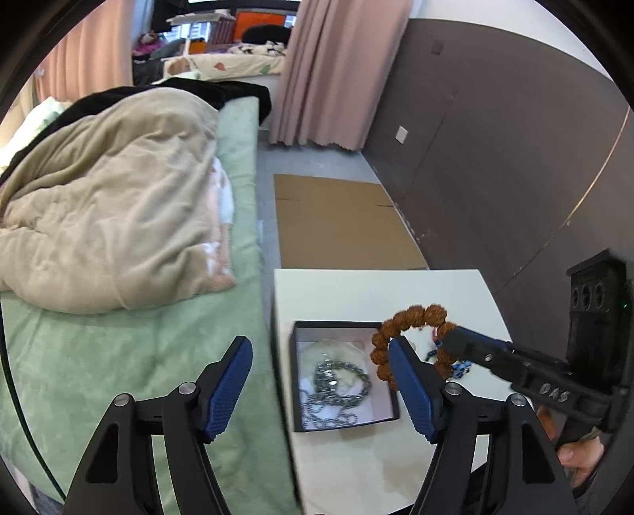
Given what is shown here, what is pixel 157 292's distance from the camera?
253 millimetres

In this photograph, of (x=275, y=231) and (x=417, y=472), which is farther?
(x=275, y=231)

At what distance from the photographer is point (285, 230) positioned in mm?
1048

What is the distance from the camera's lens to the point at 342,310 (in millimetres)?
344

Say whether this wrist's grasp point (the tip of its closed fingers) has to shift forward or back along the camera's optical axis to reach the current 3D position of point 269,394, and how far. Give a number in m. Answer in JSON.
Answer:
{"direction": "forward", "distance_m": 0.129}

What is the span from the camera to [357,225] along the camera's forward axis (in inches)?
46.01

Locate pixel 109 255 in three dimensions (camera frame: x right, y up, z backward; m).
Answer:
(-0.263, 0.026, -0.221)

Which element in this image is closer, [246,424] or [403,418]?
[246,424]

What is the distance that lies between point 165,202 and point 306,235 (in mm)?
760

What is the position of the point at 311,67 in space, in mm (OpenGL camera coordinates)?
(-47, 1222, -1048)

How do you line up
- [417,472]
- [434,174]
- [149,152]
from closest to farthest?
[417,472]
[149,152]
[434,174]

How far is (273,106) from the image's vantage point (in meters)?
1.225

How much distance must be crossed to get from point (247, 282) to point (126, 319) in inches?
7.41

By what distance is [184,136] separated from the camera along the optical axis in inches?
16.06

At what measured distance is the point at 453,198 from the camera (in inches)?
36.05

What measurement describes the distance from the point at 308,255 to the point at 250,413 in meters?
0.791

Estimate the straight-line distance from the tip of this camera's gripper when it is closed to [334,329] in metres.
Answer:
0.144

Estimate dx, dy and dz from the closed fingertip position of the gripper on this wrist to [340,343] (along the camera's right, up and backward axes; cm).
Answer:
(2.7, -4.9, -16.5)

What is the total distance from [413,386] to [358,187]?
1.437 m

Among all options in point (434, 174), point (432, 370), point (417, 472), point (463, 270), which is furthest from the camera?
point (434, 174)

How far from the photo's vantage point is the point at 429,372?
8.4 cm

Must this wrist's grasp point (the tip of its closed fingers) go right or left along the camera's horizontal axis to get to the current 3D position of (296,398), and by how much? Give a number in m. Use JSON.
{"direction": "left", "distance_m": 0.022}

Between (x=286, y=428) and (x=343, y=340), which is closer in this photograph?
(x=286, y=428)

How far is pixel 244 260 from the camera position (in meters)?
0.367

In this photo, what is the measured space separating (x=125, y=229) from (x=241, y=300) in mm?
197

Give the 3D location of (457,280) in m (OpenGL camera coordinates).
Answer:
(0.278, -0.010, -0.436)

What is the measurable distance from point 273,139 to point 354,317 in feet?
4.819
